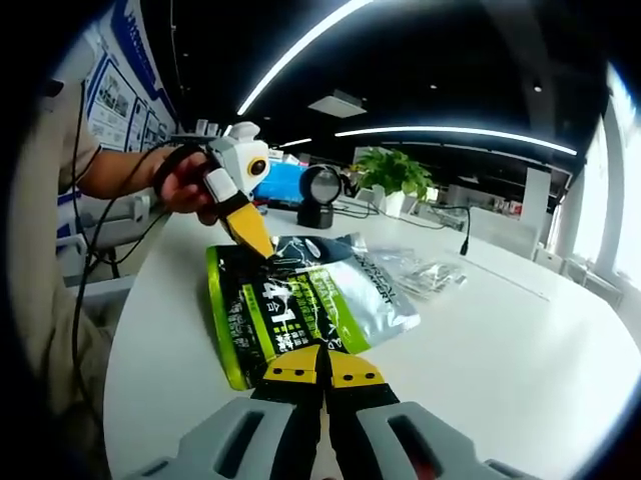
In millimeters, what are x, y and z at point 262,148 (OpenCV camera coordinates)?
(-87, -124, 236)

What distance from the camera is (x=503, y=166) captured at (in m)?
3.620

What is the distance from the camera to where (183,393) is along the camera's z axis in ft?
0.229

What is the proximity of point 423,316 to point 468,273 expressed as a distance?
219 millimetres

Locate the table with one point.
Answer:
[521,350]

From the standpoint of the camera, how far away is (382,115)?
3.816 m

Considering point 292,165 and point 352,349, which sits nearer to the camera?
point 352,349

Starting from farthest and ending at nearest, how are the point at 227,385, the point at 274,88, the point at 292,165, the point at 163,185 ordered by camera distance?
the point at 274,88 → the point at 292,165 → the point at 163,185 → the point at 227,385

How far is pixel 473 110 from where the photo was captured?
2.378 m

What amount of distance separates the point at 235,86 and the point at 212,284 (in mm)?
4804

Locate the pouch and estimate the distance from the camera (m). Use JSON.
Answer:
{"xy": [300, 300], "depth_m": 0.150}

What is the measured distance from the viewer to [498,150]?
3.326 metres

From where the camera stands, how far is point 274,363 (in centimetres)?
8.4

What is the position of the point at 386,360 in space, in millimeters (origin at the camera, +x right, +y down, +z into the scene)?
(37, 78, 127)

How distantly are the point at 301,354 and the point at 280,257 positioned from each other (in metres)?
0.093

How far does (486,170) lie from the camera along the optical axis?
4.034 metres

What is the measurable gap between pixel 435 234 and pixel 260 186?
634 millimetres

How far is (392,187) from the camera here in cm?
87.8

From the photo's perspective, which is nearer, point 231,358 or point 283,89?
point 231,358
